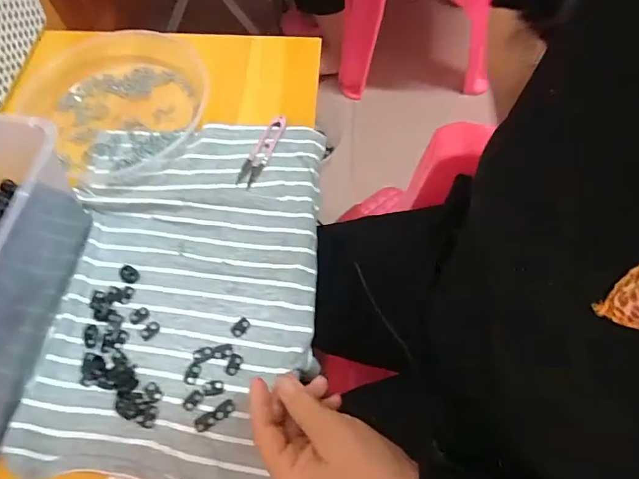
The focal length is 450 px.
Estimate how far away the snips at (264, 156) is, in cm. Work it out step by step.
Edge pixels: (284, 117), (239, 186)
Physical size: about 9.5 cm
Size in the image = sqrt((284 - 239)^2 + (186 - 117)^2) = 82 px
Distance from the camera = focal length * physical size / size in the image = 450 * 9.5 / 82 = 52.1 cm
